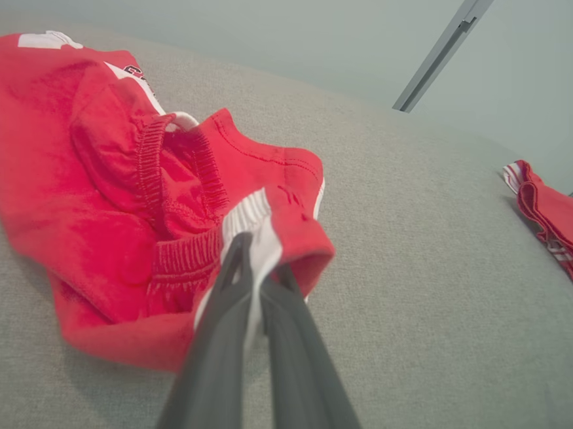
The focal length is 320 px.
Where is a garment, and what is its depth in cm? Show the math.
Position in the image: (122, 180)
Opposite edges: (60, 323), (176, 112)
Span in the image = √((176 − 60)² + (323 − 112)²) = 241 px
True span ≈ 14.6 cm
Depth = focal length × true span ÷ span in the image = 320 × 14.6 ÷ 241 = 19.4 cm
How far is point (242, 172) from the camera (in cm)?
27.1
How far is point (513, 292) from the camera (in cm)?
30.5
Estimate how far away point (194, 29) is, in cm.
68.5
